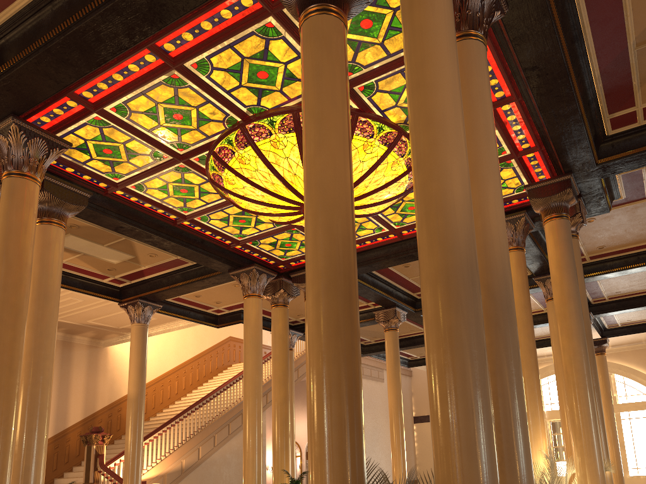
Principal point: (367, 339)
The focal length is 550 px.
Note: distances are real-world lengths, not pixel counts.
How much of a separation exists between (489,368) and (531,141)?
15.5 feet

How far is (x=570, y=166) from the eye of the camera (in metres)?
7.43

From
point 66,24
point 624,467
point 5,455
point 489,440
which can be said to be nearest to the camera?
point 489,440

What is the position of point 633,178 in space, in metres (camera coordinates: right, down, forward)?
(4.09, -2.50, 8.47)

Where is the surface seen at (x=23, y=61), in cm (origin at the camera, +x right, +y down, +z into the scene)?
(-318, -255, 503)

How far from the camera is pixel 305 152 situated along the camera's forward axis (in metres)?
3.83

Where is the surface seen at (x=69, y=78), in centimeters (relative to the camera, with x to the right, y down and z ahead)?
(-288, -250, 526)

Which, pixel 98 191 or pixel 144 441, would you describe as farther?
pixel 144 441

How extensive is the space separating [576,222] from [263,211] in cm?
473

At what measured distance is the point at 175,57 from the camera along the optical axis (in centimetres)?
545

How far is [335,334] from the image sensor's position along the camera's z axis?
344 cm

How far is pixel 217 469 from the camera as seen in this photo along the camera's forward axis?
15026 mm

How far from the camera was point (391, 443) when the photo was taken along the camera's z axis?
13039 mm

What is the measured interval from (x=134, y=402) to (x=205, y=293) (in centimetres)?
288

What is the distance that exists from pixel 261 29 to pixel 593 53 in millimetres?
3435

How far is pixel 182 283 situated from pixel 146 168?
3.99 meters

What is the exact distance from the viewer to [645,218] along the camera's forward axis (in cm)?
1001

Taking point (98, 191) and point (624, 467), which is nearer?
point (98, 191)

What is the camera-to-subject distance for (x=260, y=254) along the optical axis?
1039 centimetres

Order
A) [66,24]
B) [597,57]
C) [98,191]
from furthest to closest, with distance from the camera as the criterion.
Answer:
[98,191] > [597,57] > [66,24]

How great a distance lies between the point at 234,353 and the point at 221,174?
15.2m

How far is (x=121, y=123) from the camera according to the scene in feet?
20.9

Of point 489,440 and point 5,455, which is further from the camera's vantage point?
point 5,455
